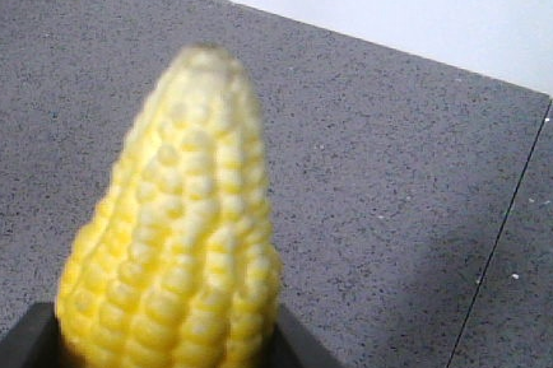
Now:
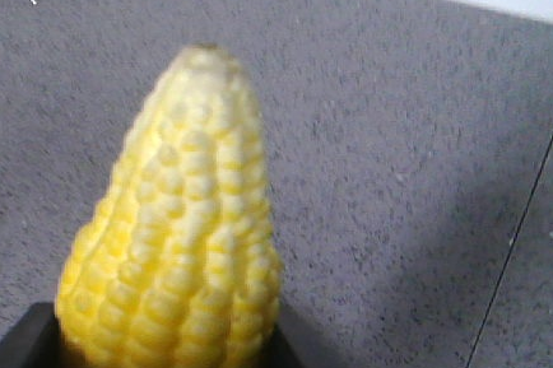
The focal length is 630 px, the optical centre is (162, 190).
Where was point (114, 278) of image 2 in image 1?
moved
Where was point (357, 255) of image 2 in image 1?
[341, 286]
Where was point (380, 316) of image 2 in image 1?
[360, 342]
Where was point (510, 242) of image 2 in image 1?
[477, 281]
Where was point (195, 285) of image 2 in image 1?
moved
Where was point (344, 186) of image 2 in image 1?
[331, 222]
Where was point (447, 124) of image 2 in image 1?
[425, 171]
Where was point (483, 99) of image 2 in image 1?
[457, 151]
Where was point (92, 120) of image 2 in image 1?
[99, 148]
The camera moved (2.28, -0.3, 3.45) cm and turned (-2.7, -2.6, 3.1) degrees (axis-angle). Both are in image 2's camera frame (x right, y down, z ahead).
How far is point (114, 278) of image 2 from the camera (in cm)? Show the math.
Match in image 1: it moved, so can't triangulate
Depth ~ 10.1 cm
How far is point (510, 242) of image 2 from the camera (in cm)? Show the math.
Match in image 1: (477, 281)
Lens distortion: small
With the camera's turn undone = (477, 281) rotated by (2.7, 2.6, -3.1) degrees = (516, 234)
Disparity in y = 234 - 242 = -8 px, too small to triangulate
Depth ~ 38.7 cm
